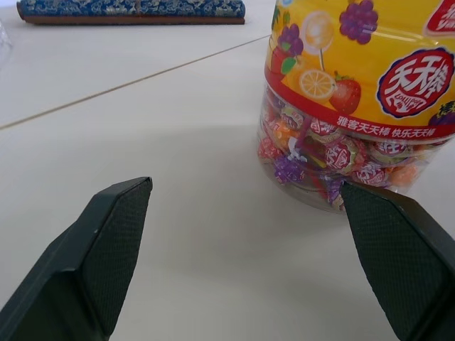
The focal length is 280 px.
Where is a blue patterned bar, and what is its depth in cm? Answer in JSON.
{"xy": [131, 11], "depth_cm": 35.1}
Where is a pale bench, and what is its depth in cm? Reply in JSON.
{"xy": [178, 142], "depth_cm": 20.0}
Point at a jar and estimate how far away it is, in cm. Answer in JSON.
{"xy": [355, 106], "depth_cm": 12.0}
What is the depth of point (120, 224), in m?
0.072
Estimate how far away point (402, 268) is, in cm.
6.7
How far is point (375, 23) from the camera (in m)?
0.099
